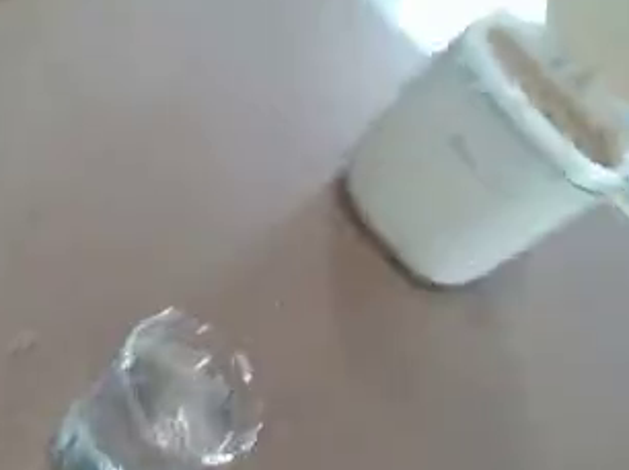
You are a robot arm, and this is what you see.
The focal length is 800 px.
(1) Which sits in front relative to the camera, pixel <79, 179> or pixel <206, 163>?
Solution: pixel <79, 179>
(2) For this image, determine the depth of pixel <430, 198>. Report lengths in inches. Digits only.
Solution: 19.8
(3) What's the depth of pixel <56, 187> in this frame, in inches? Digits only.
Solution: 15.4
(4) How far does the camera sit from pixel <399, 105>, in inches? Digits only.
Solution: 20.3
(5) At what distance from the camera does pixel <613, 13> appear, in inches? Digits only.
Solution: 20.0
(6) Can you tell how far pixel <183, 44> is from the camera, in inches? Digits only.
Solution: 21.2
